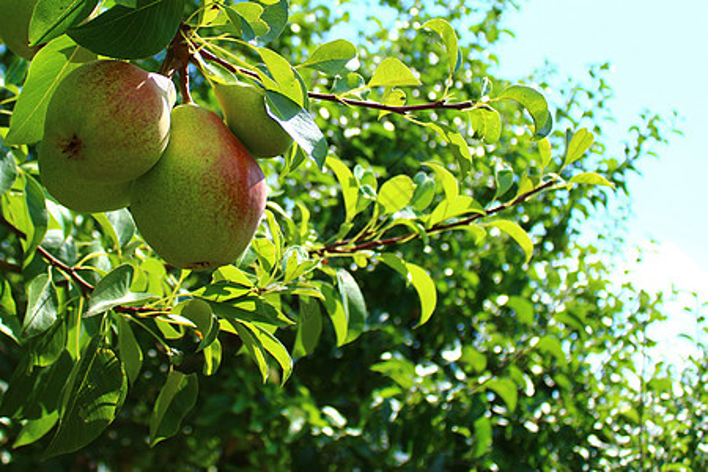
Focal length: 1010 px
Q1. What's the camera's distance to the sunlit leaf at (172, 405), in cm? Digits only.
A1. 70.9

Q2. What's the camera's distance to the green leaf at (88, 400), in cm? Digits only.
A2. 62.5

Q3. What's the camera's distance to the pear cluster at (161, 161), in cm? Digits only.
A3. 52.5

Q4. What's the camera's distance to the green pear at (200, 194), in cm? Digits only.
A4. 51.6

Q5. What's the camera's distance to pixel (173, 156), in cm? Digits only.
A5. 52.3

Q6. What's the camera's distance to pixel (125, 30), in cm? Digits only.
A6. 49.0

